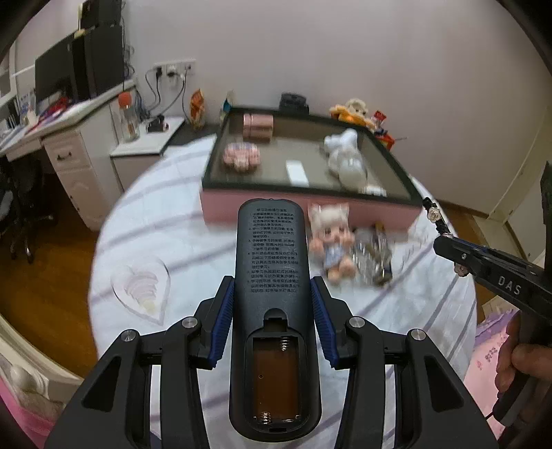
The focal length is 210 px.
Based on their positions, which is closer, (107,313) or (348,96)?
(107,313)

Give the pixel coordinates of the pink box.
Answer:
[304, 180]

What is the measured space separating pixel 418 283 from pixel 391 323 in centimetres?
7.6

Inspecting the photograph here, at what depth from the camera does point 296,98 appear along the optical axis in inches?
36.35

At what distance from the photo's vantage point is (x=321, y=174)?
32.0 centimetres

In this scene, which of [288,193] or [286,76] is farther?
[286,76]

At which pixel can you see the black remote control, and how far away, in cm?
[271, 276], 11.5 cm

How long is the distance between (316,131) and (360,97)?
35.86 inches

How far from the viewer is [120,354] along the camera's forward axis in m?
0.051

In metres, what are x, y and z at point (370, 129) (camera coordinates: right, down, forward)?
(0.519, -0.507, 0.931)

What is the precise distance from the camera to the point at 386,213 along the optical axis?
240 mm

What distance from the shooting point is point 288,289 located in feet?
0.362

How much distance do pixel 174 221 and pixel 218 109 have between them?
41.39 inches

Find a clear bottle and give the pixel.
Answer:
[371,257]

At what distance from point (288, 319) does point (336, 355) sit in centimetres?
4.0

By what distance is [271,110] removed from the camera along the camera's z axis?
1.168 ft

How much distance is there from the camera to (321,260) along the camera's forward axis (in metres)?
0.219

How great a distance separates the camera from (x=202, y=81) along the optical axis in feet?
2.958

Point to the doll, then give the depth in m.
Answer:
(333,242), 0.204 m

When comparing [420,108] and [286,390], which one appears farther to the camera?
[420,108]

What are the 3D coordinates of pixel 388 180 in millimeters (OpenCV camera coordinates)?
(197, -77, 310)
